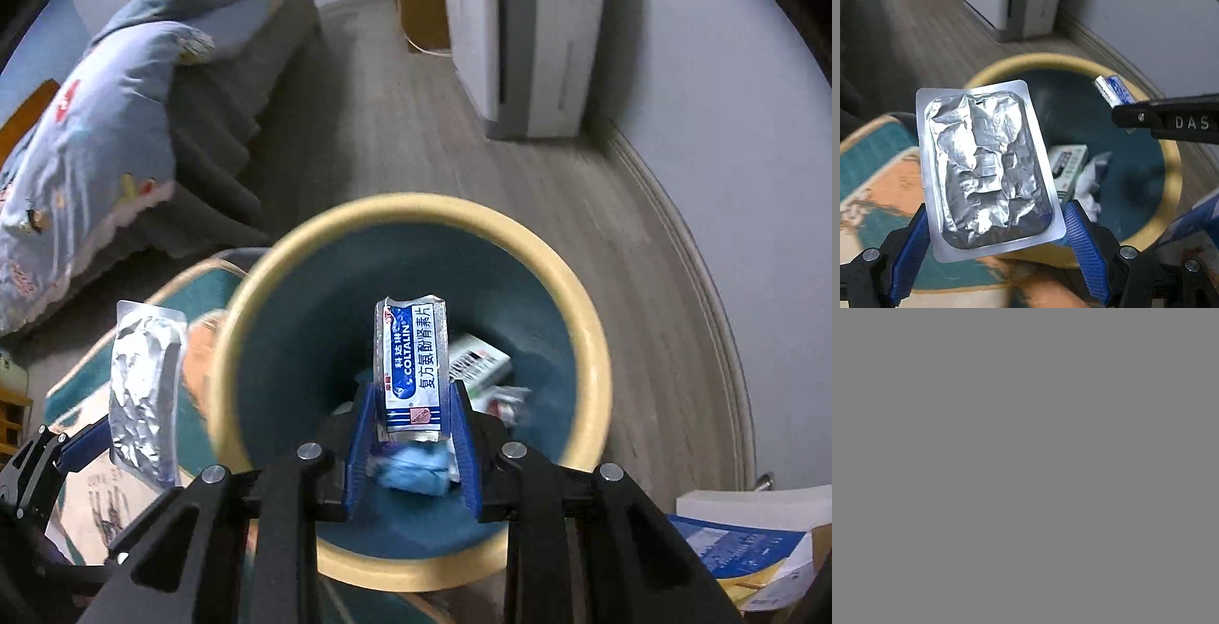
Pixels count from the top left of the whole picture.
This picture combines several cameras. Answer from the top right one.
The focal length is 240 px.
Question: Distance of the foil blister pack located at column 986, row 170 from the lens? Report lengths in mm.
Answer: 112mm

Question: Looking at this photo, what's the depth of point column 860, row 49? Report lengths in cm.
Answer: 65cm

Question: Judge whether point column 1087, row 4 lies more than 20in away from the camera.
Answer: yes

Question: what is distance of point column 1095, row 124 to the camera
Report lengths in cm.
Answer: 36cm

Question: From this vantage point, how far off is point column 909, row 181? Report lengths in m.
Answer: 0.21m

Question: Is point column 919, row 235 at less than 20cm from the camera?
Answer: yes

